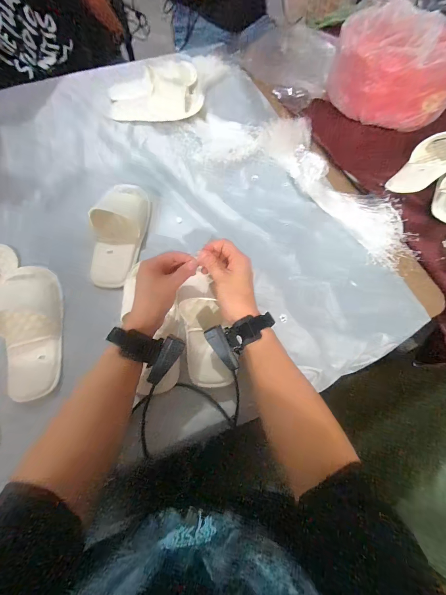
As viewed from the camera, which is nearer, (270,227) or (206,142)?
(270,227)

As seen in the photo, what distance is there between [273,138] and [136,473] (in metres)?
0.691

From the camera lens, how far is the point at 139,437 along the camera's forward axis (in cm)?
38.4

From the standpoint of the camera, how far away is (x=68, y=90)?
0.691m

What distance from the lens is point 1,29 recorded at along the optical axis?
69.5cm

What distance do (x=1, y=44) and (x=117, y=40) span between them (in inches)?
17.20

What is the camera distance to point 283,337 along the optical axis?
45.9cm

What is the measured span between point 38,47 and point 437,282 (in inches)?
46.57

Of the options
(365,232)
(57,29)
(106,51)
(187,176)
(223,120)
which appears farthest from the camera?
(106,51)

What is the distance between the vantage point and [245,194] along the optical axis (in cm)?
58.8

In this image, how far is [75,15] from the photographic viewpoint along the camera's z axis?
862 mm

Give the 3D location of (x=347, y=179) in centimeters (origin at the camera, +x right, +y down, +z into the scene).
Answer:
(28.3, -26.9, 61.9)

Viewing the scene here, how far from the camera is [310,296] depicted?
492 mm

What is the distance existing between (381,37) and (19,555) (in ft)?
3.429

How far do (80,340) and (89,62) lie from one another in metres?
1.023

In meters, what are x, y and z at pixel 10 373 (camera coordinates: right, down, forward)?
(-0.332, 0.119, 0.425)

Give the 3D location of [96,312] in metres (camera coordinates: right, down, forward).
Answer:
(-0.233, 0.028, 0.501)

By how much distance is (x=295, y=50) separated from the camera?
79.7 cm

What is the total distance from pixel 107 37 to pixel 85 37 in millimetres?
95

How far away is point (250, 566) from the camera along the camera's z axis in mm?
222

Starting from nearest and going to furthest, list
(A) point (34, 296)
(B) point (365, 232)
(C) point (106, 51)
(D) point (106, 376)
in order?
(D) point (106, 376), (A) point (34, 296), (B) point (365, 232), (C) point (106, 51)

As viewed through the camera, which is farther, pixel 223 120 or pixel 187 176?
pixel 223 120

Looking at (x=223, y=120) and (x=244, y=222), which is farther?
(x=223, y=120)
